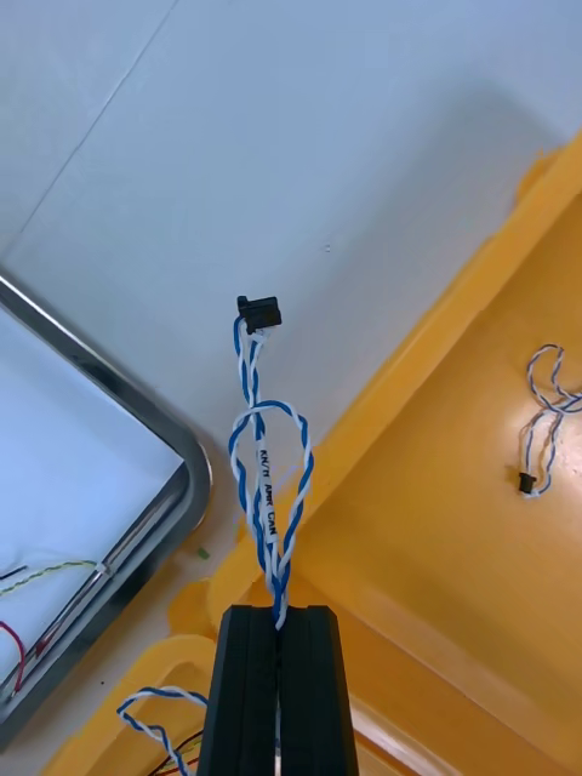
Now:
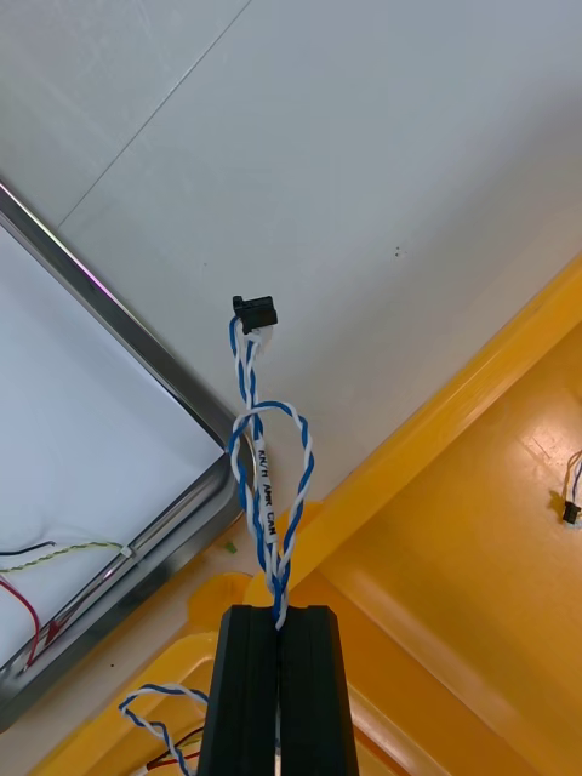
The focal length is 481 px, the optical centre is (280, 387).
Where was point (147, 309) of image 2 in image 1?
[95, 330]
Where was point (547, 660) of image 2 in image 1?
[522, 629]
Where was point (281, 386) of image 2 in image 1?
[233, 390]
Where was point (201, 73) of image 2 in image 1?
[121, 99]
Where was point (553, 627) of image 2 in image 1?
[523, 596]
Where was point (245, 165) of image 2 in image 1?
[173, 182]
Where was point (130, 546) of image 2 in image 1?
[104, 562]
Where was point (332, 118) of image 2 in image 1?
[251, 129]
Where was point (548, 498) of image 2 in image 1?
[504, 472]
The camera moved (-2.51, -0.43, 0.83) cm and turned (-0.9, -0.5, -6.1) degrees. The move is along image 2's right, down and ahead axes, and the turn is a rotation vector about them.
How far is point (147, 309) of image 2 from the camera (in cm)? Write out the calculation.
Same point in image 1: (95, 330)
Lens distortion: small
Corrected for the turn = (95, 330) rotated by (0.9, 0.5, 6.1) degrees = (107, 303)
Disparity in x = 107 - 147 = -40 px
Pixels from centre = 107 - 280 = -173 px
Depth = (focal length × move right - pixels from centre × move ahead) / disparity = (481 × (-2.51) - (-173) × 0.83) / (-40) = (-1207.31 - (-143.59)) / (-40) = -1063.72 / (-40) = 26.6 cm
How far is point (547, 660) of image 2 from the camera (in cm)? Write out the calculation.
Same point in image 1: (522, 629)
Lens distortion: small
Corrected for the turn = (522, 629) rotated by (0.9, 0.5, 6.1) degrees = (499, 645)
Disparity in x = 499 - 547 = -48 px
Pixels from centre = 499 - 280 = 219 px
Depth = (focal length × move right - pixels from centre × move ahead) / disparity = (481 × (-2.51) - 219 × 0.83) / (-48) = (-1207.31 - 181.77) / (-48) = -1389.08 / (-48) = 28.9 cm
